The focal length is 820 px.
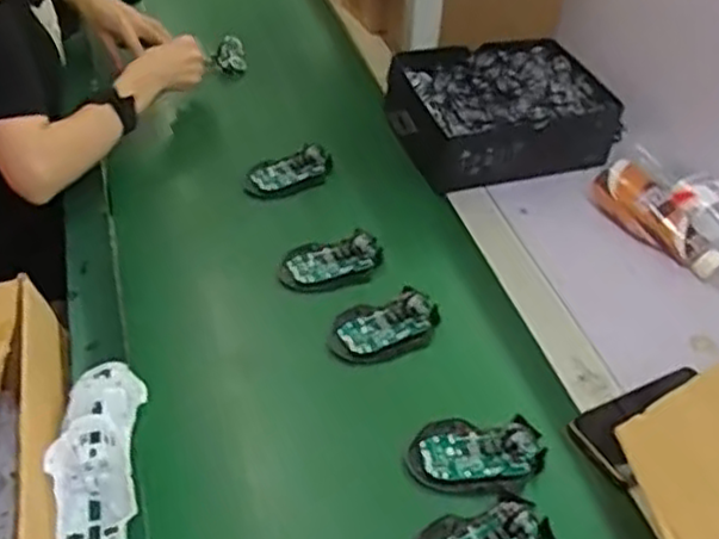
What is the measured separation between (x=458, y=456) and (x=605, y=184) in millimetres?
396

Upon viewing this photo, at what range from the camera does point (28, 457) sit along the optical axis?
637 millimetres

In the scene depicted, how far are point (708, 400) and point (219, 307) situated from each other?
0.464 meters

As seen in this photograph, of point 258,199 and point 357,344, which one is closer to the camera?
point 357,344

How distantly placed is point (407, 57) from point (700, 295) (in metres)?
0.448

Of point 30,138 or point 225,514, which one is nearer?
point 225,514

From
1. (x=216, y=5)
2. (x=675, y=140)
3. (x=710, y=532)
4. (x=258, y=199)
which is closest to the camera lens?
(x=710, y=532)

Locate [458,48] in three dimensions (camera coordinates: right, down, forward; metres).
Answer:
(0.125, -0.283, 1.059)

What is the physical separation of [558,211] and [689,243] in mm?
143

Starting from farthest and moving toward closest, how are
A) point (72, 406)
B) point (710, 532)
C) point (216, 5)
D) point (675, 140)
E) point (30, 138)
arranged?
point (216, 5) > point (675, 140) > point (30, 138) > point (72, 406) > point (710, 532)

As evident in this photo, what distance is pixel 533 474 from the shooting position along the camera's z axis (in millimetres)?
709

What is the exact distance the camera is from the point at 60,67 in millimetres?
1159

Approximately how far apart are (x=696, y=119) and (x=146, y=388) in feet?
2.611

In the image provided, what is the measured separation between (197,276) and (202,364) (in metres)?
0.117

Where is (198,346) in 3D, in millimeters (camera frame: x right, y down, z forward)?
(-158, 76, 798)

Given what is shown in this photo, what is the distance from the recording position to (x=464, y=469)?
70.8cm

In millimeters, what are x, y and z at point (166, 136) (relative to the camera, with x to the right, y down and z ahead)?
(-271, -186, 1132)

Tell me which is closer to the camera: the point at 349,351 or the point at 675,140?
the point at 349,351

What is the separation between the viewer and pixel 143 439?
0.730 metres

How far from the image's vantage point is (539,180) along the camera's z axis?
998mm

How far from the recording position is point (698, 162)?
1.114m

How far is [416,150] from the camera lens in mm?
985

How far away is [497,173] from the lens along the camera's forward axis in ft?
3.241
